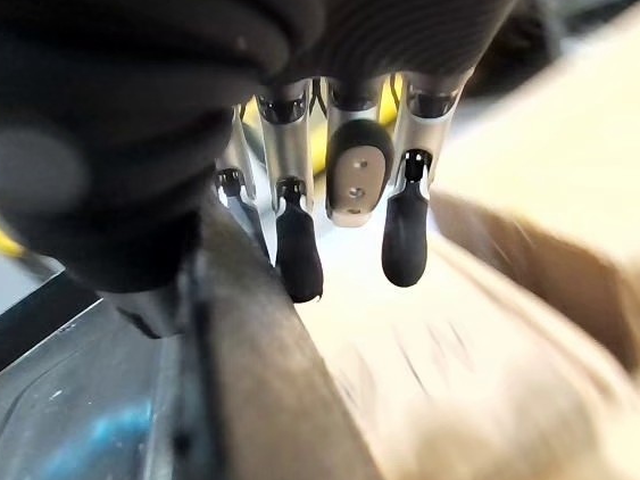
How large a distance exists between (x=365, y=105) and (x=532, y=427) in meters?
0.127

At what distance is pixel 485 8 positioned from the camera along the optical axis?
0.200 feet

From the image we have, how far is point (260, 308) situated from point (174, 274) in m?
0.026

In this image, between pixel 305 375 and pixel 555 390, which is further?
pixel 555 390

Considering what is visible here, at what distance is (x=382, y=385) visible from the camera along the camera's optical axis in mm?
159

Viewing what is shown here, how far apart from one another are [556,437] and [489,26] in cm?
13.4

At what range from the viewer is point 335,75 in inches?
2.76

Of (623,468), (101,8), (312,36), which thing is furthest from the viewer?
(623,468)

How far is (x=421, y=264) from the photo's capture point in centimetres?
11.9

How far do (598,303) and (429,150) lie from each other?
0.103 meters

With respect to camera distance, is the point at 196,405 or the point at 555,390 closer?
the point at 196,405

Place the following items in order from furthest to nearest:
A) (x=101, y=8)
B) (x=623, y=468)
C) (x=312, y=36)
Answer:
(x=623, y=468) → (x=312, y=36) → (x=101, y=8)

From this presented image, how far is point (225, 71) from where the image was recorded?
4.9 cm

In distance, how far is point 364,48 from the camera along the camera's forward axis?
65mm

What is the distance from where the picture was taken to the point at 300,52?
0.061 meters

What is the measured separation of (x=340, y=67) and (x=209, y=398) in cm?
6.2

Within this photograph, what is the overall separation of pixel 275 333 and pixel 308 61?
0.166ft

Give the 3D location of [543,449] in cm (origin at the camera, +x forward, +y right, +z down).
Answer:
(12.1, 7.9, 7.4)

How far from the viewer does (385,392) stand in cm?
15.6

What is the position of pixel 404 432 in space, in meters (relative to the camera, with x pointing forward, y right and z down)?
(0.143, 0.035, 0.080)

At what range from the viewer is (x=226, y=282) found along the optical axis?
0.061 m

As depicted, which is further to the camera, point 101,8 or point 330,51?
point 330,51

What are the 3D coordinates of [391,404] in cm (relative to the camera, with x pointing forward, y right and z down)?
(15.2, 3.2, 7.3)
